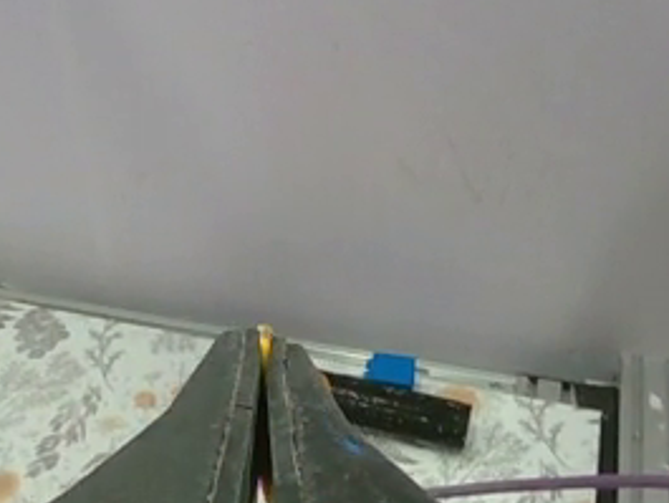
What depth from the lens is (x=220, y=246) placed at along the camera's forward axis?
0.92 metres

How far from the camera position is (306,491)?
0.283ft

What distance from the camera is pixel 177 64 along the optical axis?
80.1cm

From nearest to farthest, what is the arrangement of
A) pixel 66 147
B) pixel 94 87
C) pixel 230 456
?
pixel 230 456 → pixel 94 87 → pixel 66 147

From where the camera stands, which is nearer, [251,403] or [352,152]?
[251,403]

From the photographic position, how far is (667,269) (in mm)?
830

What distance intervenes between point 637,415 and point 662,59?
0.33m

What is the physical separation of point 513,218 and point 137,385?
368 mm

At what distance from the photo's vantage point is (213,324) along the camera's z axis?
0.97 m

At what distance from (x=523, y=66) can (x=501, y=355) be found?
30.7 centimetres

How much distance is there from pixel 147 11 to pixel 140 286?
315 mm

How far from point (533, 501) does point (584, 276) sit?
193 millimetres

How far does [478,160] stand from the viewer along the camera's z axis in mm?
794

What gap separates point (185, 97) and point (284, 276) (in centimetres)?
20.1

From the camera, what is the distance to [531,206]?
815mm

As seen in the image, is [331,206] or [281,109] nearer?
[281,109]

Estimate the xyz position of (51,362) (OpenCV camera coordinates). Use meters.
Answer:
(-0.267, 0.104, 0.920)

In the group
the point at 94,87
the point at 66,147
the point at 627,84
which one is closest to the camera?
the point at 627,84

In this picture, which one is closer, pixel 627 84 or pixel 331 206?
pixel 627 84

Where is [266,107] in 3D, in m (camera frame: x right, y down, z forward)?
(-0.056, -0.118, 0.808)

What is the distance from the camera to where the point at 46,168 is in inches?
36.38

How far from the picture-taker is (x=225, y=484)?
0.09 m

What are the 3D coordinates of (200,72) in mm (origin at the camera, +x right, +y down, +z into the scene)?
(-109, -146, 801)
